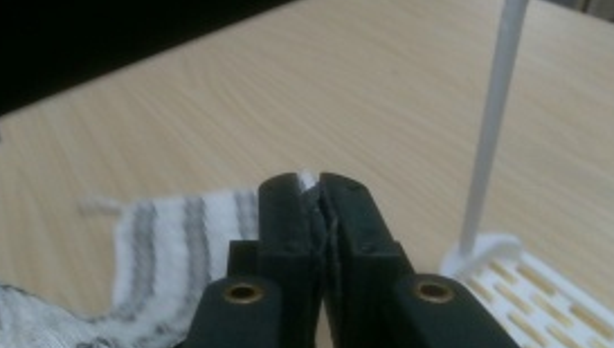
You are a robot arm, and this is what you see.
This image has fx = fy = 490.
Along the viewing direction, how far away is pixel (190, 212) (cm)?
32.8 cm
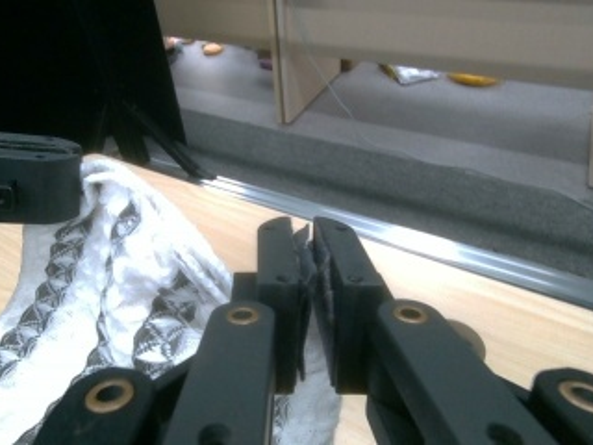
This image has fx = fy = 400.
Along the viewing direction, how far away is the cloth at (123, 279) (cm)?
14.3 cm
